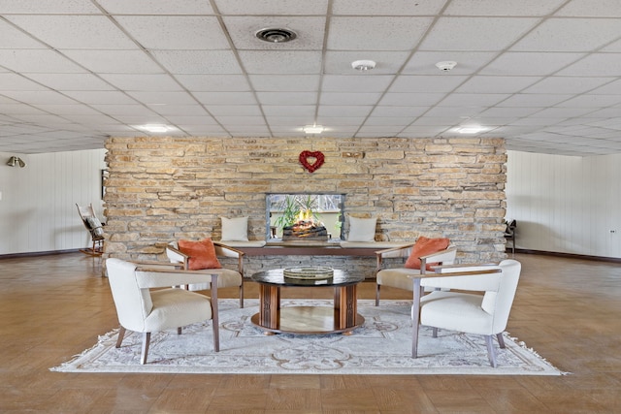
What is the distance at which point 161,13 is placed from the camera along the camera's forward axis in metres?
2.80

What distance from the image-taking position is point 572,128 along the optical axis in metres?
6.70

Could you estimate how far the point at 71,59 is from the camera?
3.67 meters

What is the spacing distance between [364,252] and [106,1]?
519 centimetres

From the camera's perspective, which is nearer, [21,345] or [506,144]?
[21,345]

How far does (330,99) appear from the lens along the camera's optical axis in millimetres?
5000

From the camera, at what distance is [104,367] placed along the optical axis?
10.7ft

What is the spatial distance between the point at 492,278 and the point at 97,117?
202 inches

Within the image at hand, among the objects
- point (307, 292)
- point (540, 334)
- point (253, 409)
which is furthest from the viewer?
point (307, 292)

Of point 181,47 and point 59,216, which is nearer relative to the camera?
point 181,47

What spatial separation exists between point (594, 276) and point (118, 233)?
7.94m

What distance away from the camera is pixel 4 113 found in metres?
5.78

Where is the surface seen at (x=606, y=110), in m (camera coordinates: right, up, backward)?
(3.44, 1.13, -5.39)

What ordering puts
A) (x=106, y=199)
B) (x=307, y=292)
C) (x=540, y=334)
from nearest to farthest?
(x=540, y=334)
(x=307, y=292)
(x=106, y=199)

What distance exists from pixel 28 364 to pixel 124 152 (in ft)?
16.0

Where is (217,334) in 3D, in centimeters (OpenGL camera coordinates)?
(-74, -102, -369)

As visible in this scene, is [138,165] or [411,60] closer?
[411,60]

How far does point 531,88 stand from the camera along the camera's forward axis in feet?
14.7

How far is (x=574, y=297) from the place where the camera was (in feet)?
19.6

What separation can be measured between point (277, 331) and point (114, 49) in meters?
2.58

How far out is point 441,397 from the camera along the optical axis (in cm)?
281

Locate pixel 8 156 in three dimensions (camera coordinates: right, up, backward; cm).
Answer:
(-662, 110, -1015)

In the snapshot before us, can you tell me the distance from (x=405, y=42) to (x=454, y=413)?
2.42m
